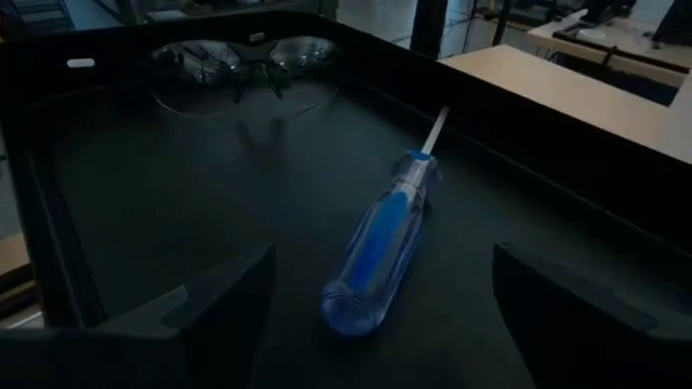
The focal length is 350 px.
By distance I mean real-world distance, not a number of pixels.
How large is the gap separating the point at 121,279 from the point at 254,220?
5.6 centimetres

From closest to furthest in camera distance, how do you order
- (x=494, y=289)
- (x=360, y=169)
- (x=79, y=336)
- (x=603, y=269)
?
(x=79, y=336)
(x=494, y=289)
(x=603, y=269)
(x=360, y=169)

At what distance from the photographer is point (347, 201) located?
178mm

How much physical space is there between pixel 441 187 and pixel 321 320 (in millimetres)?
101

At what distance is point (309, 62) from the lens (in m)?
0.260

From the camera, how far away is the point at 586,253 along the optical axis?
0.523 ft

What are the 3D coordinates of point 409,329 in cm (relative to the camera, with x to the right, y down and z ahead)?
(2.2, 4.9, 12.7)

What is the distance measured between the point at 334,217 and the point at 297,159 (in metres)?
0.051

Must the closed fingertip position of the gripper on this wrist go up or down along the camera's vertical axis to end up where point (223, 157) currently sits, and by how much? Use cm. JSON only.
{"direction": "up", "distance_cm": 4.0}

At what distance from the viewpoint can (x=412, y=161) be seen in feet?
0.564

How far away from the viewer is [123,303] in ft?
0.405

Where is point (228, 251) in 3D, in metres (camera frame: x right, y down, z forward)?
(-0.051, 0.023, 0.147)

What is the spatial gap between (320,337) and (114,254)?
0.297ft

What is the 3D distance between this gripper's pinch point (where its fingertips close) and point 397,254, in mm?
22

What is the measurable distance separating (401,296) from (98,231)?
13.0 cm

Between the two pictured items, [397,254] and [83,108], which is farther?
[83,108]

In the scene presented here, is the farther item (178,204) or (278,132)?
(278,132)

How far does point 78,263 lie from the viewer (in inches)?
5.28

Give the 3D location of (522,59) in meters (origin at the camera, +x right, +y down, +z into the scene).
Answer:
(0.700, -0.546, 1.391)

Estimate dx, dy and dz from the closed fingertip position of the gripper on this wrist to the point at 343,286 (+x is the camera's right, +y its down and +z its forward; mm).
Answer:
(-12, 13, 10)

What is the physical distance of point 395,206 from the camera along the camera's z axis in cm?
14.4

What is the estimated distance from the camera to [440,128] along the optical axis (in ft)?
0.716

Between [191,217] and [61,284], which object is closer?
[61,284]

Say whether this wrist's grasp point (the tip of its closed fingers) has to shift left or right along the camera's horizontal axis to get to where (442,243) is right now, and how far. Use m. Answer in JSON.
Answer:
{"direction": "right", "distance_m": 0.033}

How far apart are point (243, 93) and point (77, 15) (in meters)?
4.108

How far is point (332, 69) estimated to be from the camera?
29.7 centimetres

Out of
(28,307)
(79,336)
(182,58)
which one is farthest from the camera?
(28,307)
